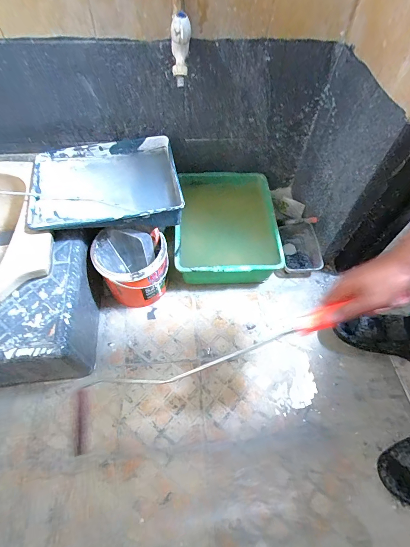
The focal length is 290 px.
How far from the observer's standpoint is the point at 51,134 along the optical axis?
856 millimetres

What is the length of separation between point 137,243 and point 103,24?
1.682ft

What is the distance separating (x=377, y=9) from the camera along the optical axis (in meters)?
0.625

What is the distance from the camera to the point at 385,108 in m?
0.600

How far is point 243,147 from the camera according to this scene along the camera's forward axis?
37.01 inches

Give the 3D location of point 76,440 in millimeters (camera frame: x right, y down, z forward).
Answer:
(-299, 388, 682)

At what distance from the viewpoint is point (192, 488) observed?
64.4 centimetres

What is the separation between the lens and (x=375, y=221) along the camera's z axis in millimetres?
745

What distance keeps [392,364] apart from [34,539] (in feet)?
2.987

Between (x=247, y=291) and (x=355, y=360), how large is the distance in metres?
0.350

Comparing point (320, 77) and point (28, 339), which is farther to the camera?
point (320, 77)

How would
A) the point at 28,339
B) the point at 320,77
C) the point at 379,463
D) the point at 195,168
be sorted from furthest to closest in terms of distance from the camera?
the point at 195,168
the point at 320,77
the point at 379,463
the point at 28,339

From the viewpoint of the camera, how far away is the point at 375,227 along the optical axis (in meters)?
0.758

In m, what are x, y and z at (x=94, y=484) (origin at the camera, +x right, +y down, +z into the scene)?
(-0.240, 0.457, 0.635)

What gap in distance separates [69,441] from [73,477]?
0.073 metres

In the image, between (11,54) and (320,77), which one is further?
(320,77)

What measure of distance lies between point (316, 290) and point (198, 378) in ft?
1.482

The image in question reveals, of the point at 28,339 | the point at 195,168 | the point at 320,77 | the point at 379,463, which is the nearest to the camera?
the point at 28,339

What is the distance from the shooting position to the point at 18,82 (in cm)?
72.6

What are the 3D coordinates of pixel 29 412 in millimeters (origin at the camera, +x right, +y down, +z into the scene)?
(-424, 336, 708)

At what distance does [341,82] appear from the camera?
0.739 metres

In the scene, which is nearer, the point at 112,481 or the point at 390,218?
the point at 112,481

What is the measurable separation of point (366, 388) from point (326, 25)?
36.17 inches
